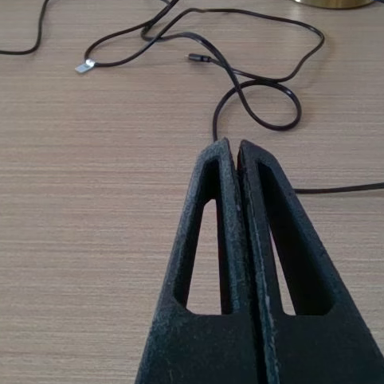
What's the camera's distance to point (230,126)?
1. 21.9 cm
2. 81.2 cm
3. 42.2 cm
3. 42.2 cm
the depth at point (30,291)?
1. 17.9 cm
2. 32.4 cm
2. 32.4 cm
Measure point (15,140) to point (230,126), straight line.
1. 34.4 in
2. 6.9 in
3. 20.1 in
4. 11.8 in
2. 6.9 in
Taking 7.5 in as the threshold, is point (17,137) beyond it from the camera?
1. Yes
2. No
1. Yes
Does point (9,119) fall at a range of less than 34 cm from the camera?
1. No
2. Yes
1. No
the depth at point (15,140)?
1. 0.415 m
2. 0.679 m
1. 0.415 m
